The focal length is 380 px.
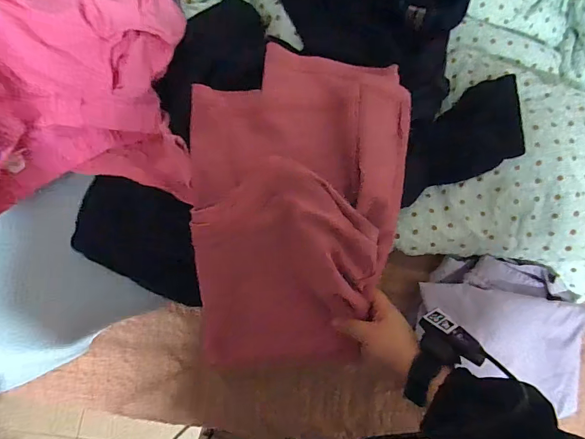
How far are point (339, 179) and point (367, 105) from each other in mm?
87

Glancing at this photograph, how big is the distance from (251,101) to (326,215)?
0.14 metres

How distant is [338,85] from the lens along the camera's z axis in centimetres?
41.7

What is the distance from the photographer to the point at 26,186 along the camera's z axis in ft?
1.46

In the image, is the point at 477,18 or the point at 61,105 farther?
the point at 477,18

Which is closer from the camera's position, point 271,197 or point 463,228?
point 271,197

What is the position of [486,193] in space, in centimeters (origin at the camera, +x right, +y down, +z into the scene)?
(26.3, -3.5, 49.0)

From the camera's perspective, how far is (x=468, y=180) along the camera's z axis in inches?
19.49

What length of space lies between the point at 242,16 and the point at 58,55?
209mm

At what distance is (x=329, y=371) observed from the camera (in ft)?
1.80

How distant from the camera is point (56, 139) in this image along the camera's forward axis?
455 millimetres

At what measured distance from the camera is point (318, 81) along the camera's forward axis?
0.42m

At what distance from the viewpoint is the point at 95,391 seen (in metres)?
0.57

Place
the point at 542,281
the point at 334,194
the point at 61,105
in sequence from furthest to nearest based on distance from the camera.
the point at 542,281 > the point at 61,105 > the point at 334,194

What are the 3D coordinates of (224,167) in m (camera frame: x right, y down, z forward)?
(-0.070, -0.055, 0.408)

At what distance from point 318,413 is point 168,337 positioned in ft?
0.80

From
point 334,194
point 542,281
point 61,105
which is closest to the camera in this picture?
point 334,194

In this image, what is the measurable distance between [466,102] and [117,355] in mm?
600

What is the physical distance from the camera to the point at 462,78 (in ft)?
1.72

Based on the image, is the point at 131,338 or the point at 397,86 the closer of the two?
the point at 397,86

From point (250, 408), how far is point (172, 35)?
1.634 ft

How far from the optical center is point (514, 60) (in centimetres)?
54.7

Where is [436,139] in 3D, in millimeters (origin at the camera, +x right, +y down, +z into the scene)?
(201, -112, 511)
